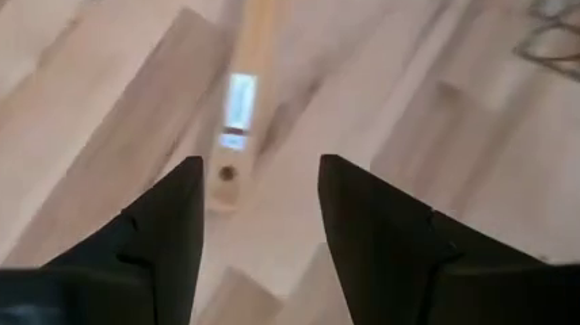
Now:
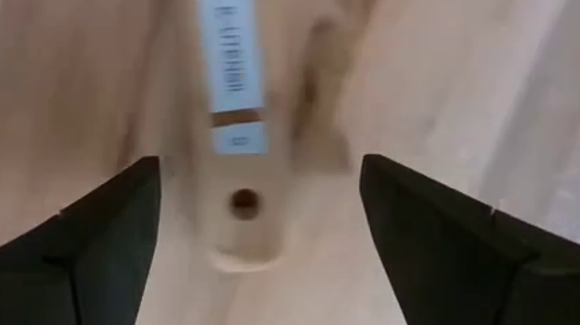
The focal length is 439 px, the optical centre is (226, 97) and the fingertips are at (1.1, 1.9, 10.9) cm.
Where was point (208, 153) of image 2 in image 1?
[217, 145]
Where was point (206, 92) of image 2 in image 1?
[224, 117]
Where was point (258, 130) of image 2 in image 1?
[242, 139]
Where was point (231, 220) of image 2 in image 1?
[219, 180]
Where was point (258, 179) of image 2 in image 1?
[237, 162]
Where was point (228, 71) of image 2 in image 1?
[236, 110]
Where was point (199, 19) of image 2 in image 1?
[231, 86]
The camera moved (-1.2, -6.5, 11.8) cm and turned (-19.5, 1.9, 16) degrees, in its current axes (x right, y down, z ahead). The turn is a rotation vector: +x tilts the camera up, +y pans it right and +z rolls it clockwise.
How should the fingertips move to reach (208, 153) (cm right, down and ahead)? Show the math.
Same point in image 1: (217, 145)
Lens distortion: small
Without the rotation = (217, 145) rotated by (19.5, -1.9, -16) degrees = (195, -2)
Shift in y = -2 - 153 = -155 px
Pixels from centre = -2 - 97 = -99 px
Depth = (focal length * move down - pixels from centre * move ahead) / shift = (439 * (-6.5) - (-99) * 11.8) / (-155) = (-2853.5 - (-1168.2)) / (-155) = -1685.3 / (-155) = 10.9 cm
Right of the camera = (x - centre x) * depth / focal length = (208 - 226) * 10.9 / 439 = -0.4 cm
Down from the camera = (y - centre y) * depth / focal length = (153 - 97) * 10.9 / 439 = 1.4 cm
Offset = (right, down, depth) - fingertips = (-0.4, 1.4, 10.9) - (1.1, 1.9, 10.9) = (-1.5, -0.5, 0.0) cm
Would closing now pinch that exact spot? yes
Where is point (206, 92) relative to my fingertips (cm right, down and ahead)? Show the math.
Same point in image 1: (224, 117)
Lens distortion: small
Without the rotation = (224, 117) rotated by (19.5, -1.9, -16) degrees = (193, -32)
Shift in y = -32 - 92 = -124 px
Pixels from centre = -32 - 97 = -129 px
Depth = (focal length * move down - pixels from centre * move ahead) / shift = (439 * (-6.5) - (-129) * 11.8) / (-124) = (-2853.5 - (-1522.2)) / (-124) = -1331.3 / (-124) = 10.7 cm
Right of the camera = (x - centre x) * depth / focal length = (206 - 226) * 10.7 / 439 = -0.5 cm
Down from the camera = (y - centre y) * depth / focal length = (92 - 97) * 10.7 / 439 = -0.1 cm
Offset = (right, down, depth) - fingertips = (-0.5, -0.1, 10.7) - (1.1, 1.9, 10.9) = (-1.6, -2.0, -0.2) cm
Would closing now pinch that exact spot? no
